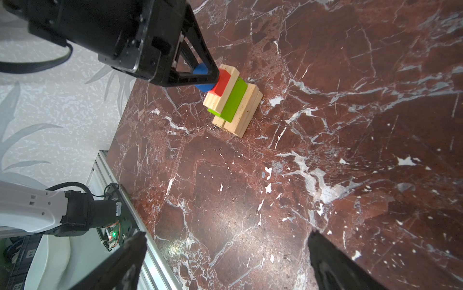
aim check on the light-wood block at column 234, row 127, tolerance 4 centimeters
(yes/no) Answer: yes
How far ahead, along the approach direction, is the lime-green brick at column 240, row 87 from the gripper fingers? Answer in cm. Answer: 19.1 centimeters
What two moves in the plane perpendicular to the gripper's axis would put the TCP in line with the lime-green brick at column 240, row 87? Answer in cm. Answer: right 2.5 centimeters; up 5.2 centimeters
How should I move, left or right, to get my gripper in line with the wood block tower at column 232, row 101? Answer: right
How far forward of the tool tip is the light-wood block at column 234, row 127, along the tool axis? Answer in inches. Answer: 6.9 inches
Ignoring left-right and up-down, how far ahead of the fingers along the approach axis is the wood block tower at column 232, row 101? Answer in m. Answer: 0.181 meters
